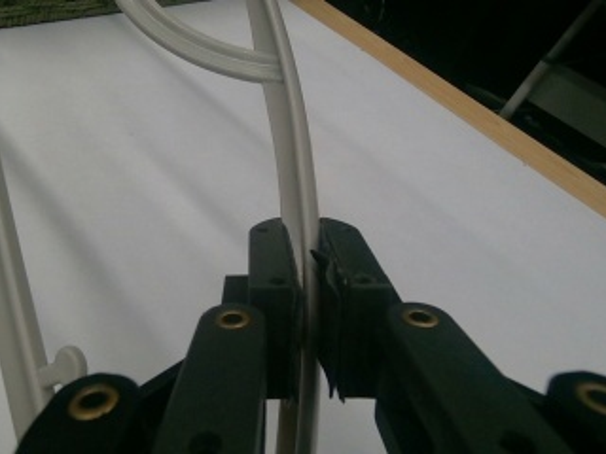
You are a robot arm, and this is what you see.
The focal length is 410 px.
camera to pixel (326, 63) distance pls
Give it in centimeters. A rough figure will do. Answer in JSON.
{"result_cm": 41}

Guess how far pixel (408, 267) is from the lens. Give it in centimeters. A rough figure will do. Answer in JSON.
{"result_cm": 27}

Tell me how far into the scene pixel (228, 108) sits, measured from the camera. Give it in centimeters. A rough figure will do. Answer in JSON.
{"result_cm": 32}

Compute the depth of pixel (127, 214) in camera coordinates. Give it in centimeters. A rough figure will do. Answer in JSON.
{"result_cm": 23}

